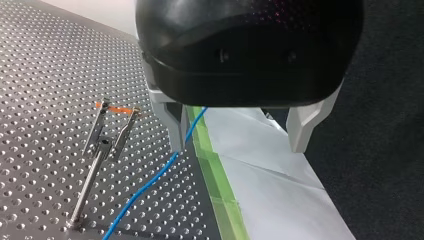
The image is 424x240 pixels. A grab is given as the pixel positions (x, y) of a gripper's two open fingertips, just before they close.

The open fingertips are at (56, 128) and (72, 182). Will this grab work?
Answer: No

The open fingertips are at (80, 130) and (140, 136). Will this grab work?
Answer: Yes

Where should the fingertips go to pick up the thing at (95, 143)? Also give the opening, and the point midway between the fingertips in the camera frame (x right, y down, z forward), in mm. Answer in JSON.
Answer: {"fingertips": [[88, 112], [138, 151]], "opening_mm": 61, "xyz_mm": [-93, 2, 277]}

